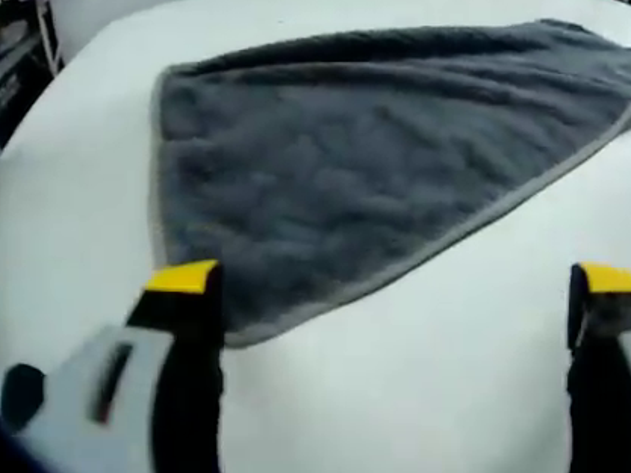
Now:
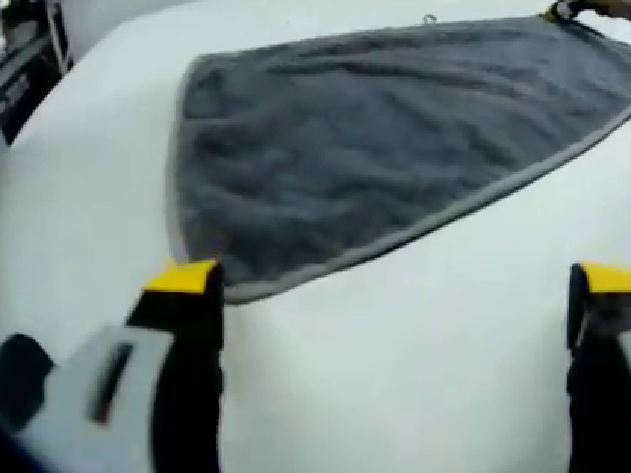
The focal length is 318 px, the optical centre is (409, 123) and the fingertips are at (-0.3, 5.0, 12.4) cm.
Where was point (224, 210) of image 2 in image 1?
[215, 247]
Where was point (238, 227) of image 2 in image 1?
[231, 268]
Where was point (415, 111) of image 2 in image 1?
[409, 127]
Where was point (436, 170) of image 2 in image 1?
[432, 192]
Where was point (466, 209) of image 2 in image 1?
[464, 233]
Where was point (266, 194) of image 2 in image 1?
[257, 225]
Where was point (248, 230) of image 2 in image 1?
[243, 271]
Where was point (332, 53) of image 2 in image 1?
[320, 59]
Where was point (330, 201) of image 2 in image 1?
[325, 234]
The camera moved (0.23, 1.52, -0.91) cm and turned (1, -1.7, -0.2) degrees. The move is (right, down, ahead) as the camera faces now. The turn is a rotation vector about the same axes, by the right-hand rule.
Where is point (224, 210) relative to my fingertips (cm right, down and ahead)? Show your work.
Match in image 1: (215, 247)
Lens distortion: too large to triangulate
Depth by eye ≈ 14.3 cm
Right of the camera ≈ -9.8 cm
Down from the camera ≈ 4.6 cm
From the fingertips = (right, down, depth) - fingertips = (-9.8, 4.6, 14.3) - (-0.3, 5.0, 12.4) = (-9.5, -0.4, 1.9) cm
Between the fingers? no
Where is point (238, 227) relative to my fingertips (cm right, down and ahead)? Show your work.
Match in image 1: (231, 268)
Lens distortion: too large to triangulate
Depth by eye ≈ 13.6 cm
Right of the camera ≈ -8.5 cm
Down from the camera ≈ 5.2 cm
From the fingertips = (right, down, depth) - fingertips = (-8.5, 5.2, 13.6) - (-0.3, 5.0, 12.4) = (-8.2, 0.2, 1.2) cm
Between the fingers? no
